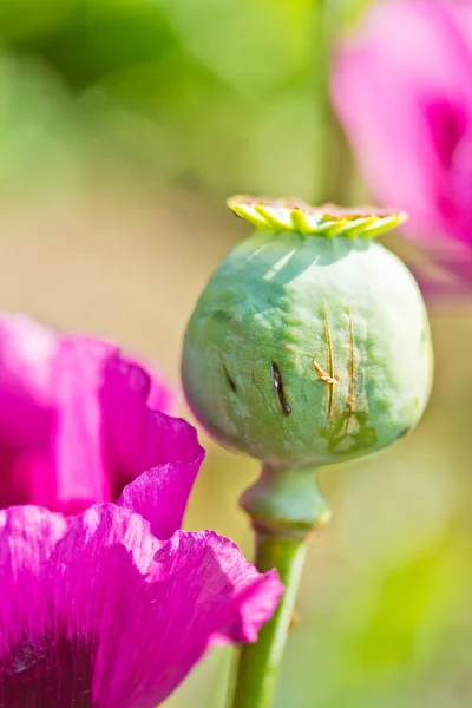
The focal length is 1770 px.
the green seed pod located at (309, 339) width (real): 4 centimetres
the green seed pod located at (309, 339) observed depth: 30 centimetres
